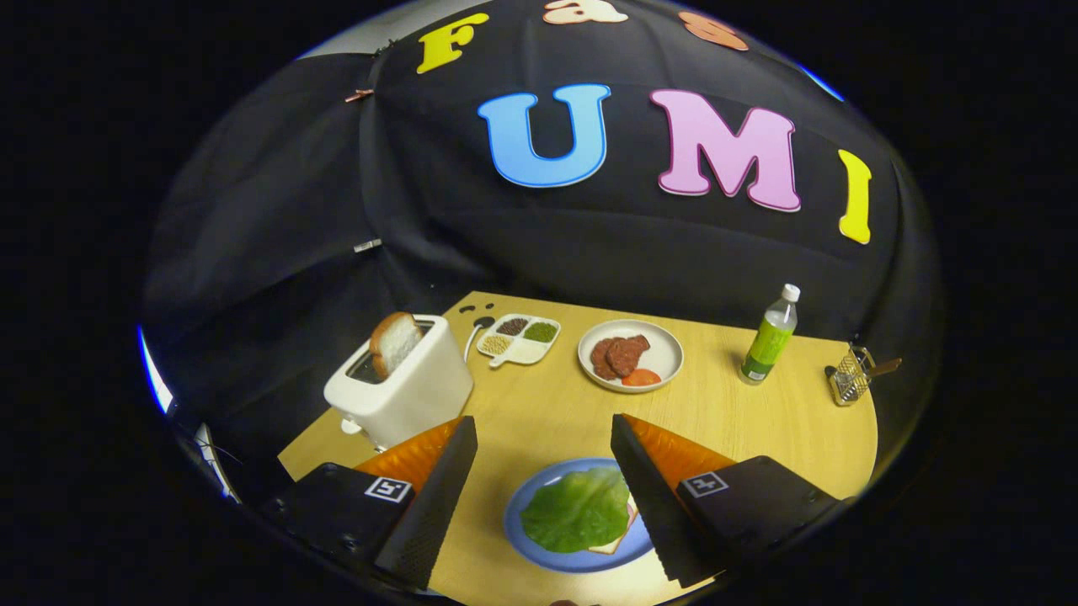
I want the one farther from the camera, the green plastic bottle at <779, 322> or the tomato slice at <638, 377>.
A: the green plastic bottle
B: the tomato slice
B

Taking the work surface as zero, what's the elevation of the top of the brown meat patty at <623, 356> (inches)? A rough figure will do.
1 inch.

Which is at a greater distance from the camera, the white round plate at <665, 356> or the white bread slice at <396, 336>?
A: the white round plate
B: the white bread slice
A

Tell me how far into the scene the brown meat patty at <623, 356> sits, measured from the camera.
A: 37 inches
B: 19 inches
B

